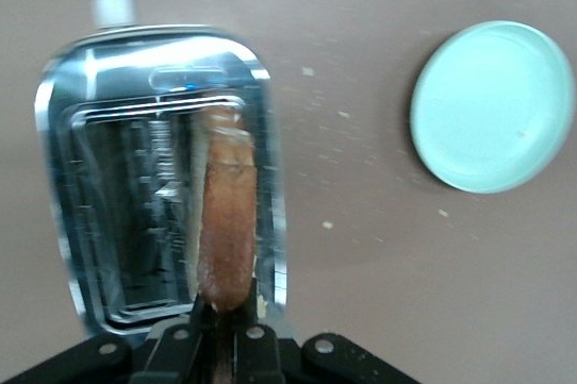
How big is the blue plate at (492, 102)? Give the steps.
True size ≈ 19.8 cm
Opposite edges: (443, 180), (542, 32)
Size in pixels = √((542 - 443)² + (180 - 32)²) = 178 px
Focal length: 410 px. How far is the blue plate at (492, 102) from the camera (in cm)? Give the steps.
Depth = focal length × true size / size in pixels = 410 × 19.8 / 178 = 45.6 cm
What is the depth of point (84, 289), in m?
0.280
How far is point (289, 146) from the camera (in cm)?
46.9
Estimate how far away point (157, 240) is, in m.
0.290
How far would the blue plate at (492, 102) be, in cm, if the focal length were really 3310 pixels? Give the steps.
Depth = focal length × true size / size in pixels = 3310 × 19.8 / 178 = 368.2 cm
